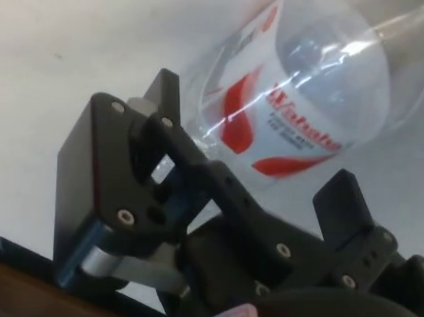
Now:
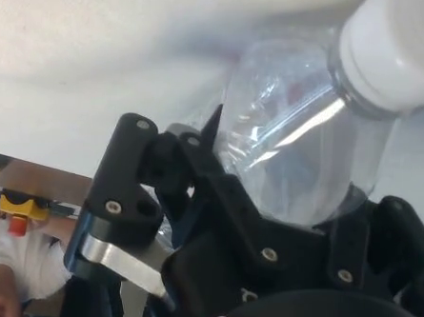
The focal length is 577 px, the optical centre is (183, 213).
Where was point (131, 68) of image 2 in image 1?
[147, 36]
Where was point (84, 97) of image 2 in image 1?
[68, 85]
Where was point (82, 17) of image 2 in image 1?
out of view
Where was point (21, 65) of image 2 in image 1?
[23, 25]
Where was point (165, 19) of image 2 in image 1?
out of view
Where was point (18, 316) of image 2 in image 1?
out of view
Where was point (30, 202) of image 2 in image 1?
out of view
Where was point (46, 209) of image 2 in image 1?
out of view
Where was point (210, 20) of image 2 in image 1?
out of view
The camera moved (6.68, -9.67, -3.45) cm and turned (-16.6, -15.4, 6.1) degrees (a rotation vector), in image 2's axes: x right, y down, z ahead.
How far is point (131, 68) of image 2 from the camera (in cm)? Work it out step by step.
In image 1: (147, 36)
Lens distortion: small
With the camera's turn undone = (147, 36) rotated by (16.6, 15.4, -6.1) degrees = (279, -180)
Shift in y = -180 - 68 = -248 px
Pixels from centre = -180 - 213 = -393 px
Depth = (focal length * move down - pixels from centre * move ahead) / shift = (577 * (-9.67) - (-393) * (-3.45)) / (-248) = (-5579.59 - 1355.85) / (-248) = -6935.44 / (-248) = 28.0 cm
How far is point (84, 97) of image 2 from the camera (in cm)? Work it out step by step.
In image 1: (68, 85)
Lens distortion: small
With the camera's turn undone = (68, 85) rotated by (16.6, 15.4, -6.1) degrees = (198, -97)
Shift in y = -97 - 97 = -194 px
Pixels from centre = -97 - 213 = -310 px
Depth = (focal length * move down - pixels from centre * move ahead) / shift = (577 * (-9.67) - (-310) * (-3.45)) / (-194) = (-5579.59 - 1069.5) / (-194) = -6649.09 / (-194) = 34.3 cm
